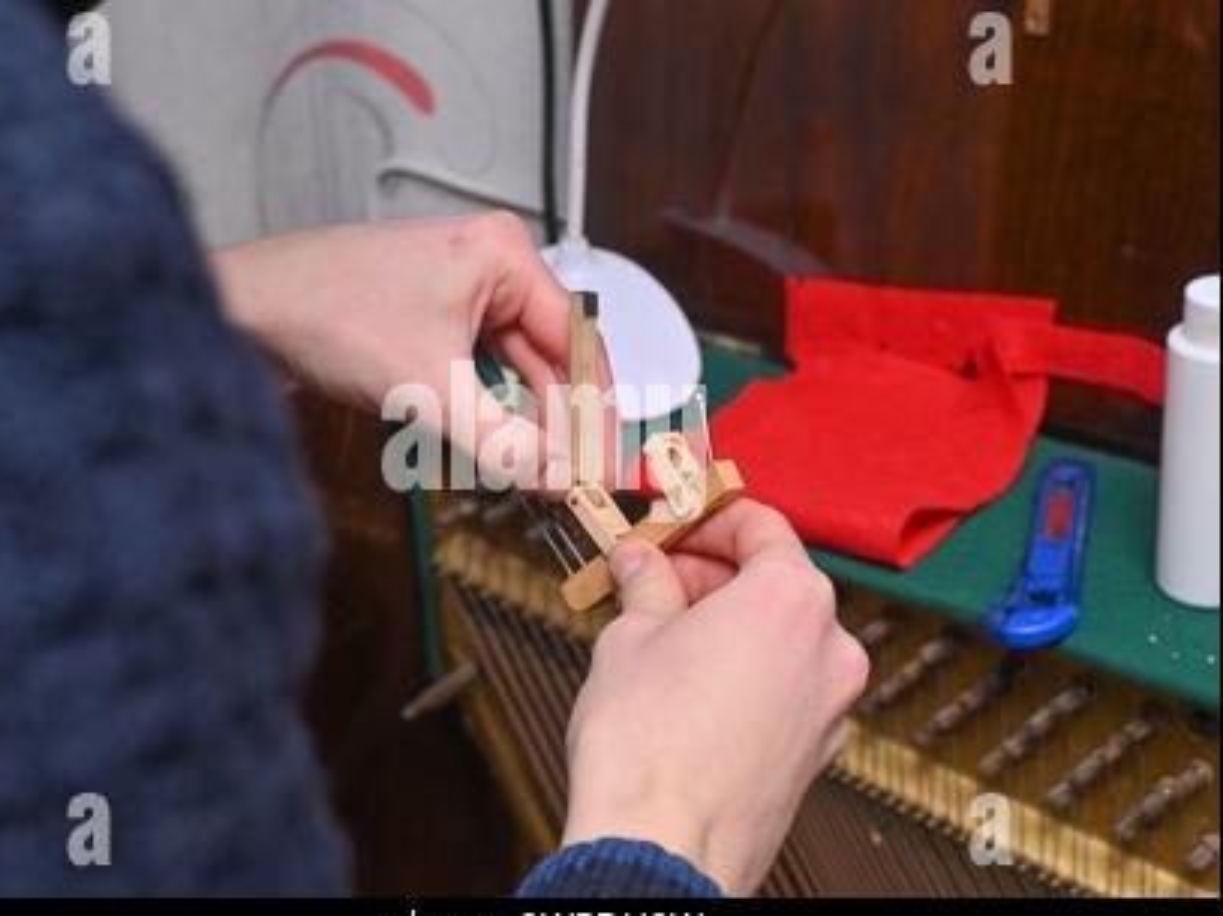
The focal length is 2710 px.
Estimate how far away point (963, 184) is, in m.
1.694
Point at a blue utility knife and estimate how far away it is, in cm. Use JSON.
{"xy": [1050, 563], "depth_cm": 157.9}
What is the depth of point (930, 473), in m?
1.627
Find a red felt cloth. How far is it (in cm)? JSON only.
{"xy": [911, 412], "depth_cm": 166.1}
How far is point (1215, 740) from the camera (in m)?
1.566
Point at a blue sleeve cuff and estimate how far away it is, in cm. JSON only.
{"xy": [617, 872], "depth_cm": 101.6}
